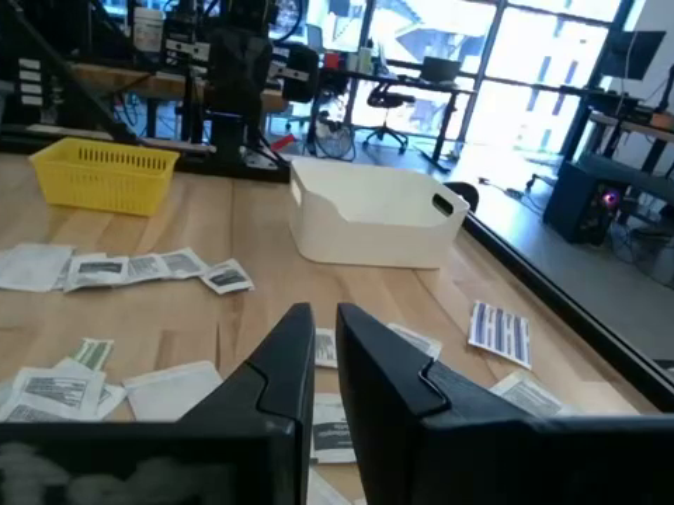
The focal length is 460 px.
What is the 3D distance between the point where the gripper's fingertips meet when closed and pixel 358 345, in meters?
0.024

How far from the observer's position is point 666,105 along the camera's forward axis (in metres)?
3.340

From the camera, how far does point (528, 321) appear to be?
48.9 cm

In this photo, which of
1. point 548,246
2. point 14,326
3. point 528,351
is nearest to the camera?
point 14,326

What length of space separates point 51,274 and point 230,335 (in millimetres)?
176

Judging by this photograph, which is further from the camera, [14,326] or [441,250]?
[441,250]

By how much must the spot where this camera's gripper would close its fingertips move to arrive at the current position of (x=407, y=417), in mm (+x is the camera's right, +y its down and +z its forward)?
(10, 5, -44)

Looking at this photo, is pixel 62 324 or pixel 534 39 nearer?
pixel 62 324

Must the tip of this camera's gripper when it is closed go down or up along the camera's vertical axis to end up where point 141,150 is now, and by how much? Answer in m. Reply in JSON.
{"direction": "up", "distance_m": 0.155}

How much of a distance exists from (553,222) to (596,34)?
1.839m

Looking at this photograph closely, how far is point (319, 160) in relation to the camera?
591 millimetres

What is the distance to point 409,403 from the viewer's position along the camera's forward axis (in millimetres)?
65

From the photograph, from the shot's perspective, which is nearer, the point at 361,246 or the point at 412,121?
the point at 361,246

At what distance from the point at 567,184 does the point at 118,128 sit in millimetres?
3455

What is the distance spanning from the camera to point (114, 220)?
0.506 m

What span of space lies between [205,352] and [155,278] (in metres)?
0.111

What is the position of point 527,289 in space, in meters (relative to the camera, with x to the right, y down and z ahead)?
(0.221, 0.043, 0.560)

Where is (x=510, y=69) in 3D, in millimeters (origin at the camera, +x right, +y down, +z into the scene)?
(1519, -1622, 4201)

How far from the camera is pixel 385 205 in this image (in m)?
0.640

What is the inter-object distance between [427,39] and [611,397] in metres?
4.198

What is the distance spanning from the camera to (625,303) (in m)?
2.706

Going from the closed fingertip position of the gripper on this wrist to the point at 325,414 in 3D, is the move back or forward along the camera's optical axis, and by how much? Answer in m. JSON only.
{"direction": "forward", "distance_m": 0.198}

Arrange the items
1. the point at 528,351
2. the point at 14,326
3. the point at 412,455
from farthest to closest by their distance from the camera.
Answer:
1. the point at 528,351
2. the point at 14,326
3. the point at 412,455

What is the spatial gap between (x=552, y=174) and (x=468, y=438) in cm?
474.5

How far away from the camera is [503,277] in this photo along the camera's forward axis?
22.87 inches

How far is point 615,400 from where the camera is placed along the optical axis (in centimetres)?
39.7

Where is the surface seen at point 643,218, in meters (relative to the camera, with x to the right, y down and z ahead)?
(2.144, -0.243, 3.432)
